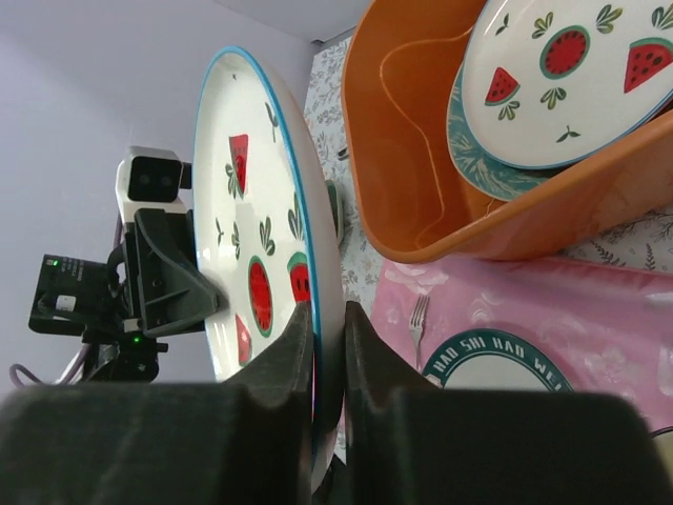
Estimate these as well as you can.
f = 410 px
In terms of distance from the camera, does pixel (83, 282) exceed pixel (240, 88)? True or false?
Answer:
true
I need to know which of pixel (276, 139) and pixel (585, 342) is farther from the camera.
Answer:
pixel (585, 342)
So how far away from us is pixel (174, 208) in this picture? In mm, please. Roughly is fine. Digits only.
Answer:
360
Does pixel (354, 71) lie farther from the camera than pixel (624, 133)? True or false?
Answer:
true
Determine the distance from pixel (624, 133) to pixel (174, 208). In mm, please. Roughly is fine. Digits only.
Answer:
351
